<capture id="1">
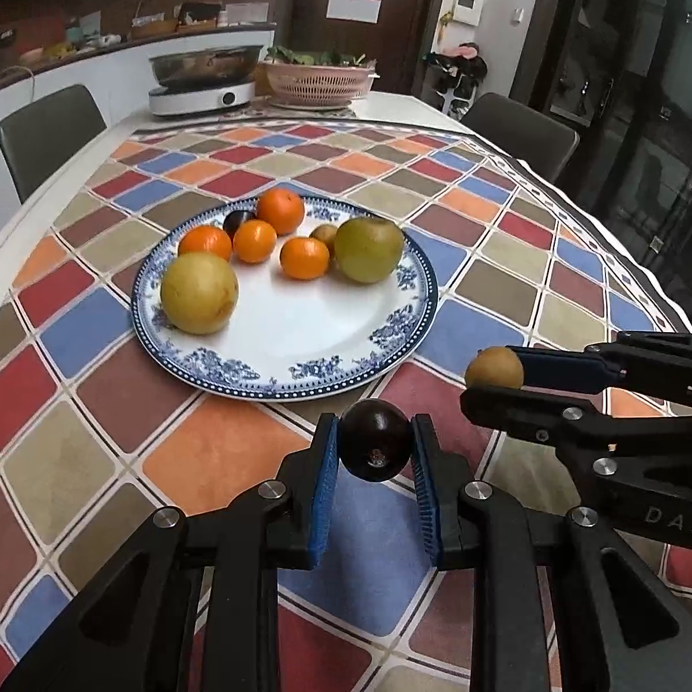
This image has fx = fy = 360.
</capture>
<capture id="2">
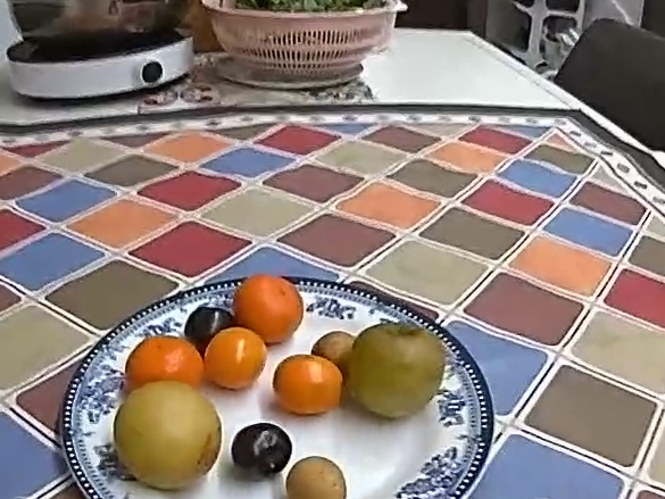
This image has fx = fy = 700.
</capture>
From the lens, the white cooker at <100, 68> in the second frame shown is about 76.3 centimeters away.
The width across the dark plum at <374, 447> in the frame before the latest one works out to 2.4 centimeters.
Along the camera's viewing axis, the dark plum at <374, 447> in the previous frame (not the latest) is 10.6 centimeters out.
